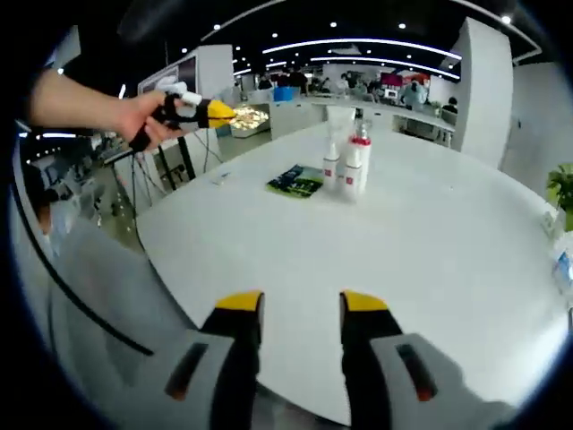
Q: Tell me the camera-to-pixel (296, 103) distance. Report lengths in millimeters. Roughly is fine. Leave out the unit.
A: 2529
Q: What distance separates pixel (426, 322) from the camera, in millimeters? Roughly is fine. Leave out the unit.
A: 164
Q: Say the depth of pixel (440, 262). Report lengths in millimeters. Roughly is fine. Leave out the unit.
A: 233
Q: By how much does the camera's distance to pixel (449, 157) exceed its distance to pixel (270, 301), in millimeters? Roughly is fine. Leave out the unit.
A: 404
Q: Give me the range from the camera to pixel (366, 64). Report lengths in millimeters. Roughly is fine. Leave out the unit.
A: 3843
